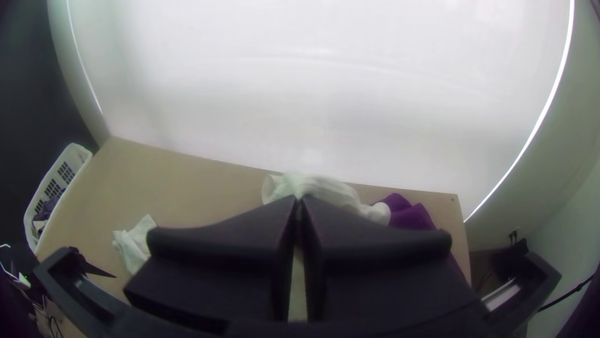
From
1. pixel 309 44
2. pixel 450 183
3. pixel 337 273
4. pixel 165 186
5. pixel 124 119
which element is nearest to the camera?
pixel 337 273

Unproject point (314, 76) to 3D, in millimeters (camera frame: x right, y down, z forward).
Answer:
(29, -147, 451)

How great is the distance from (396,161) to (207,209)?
1.631 ft

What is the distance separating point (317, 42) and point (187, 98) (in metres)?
0.418

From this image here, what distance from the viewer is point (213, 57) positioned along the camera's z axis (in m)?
0.468

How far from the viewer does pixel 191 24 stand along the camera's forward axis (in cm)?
41.3

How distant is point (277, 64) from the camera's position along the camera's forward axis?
450 mm

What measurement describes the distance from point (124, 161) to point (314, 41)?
2.219ft

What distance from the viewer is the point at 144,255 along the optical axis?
31.7 centimetres

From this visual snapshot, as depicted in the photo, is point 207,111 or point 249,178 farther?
point 207,111

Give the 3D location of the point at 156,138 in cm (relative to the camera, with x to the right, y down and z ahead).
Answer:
(-59.7, -2.1, 74.7)

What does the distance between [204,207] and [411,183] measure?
58.3cm

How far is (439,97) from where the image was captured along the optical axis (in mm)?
408

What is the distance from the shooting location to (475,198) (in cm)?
58.9

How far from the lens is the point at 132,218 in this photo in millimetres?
388

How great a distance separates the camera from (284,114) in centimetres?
53.4

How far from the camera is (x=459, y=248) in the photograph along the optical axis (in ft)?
1.063

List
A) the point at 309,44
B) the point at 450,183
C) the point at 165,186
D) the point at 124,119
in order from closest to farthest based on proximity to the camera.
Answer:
the point at 309,44
the point at 165,186
the point at 450,183
the point at 124,119

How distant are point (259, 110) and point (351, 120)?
233mm

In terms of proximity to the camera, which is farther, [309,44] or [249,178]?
[249,178]

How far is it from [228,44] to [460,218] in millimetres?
680

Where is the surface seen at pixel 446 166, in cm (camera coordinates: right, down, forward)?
(43.0, 6.8, 52.5)
